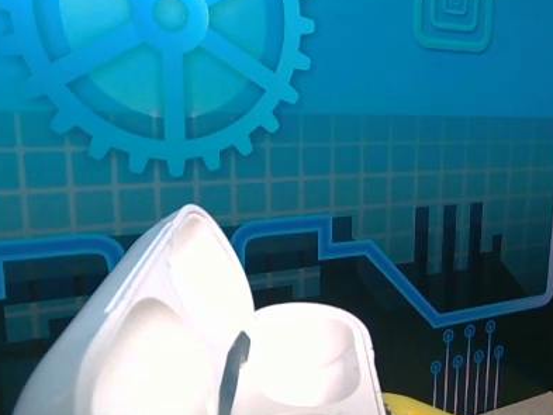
Question: Taking depth into account, what's the distance between pixel (320, 414) and pixel (532, 367)?
Answer: Just about 809 mm.

Question: Taking depth into account, what's the distance between pixel (529, 279) and pixel (40, 322)?
Answer: Just about 613 mm.

Question: Taking depth into account, what's the distance between pixel (155, 173) and pixel (73, 412)?
Answer: Just about 475 mm.

Question: How far is pixel (263, 141) from where the picture was taken?
Answer: 554 mm.

Question: Which one is more distant from the lens: pixel (529, 279) or pixel (155, 173)?
Answer: Pixel (529, 279), I'd say.

Question: Tell me the distance from the viewpoint to pixel (73, 412).
Answer: Estimated at 49 mm.

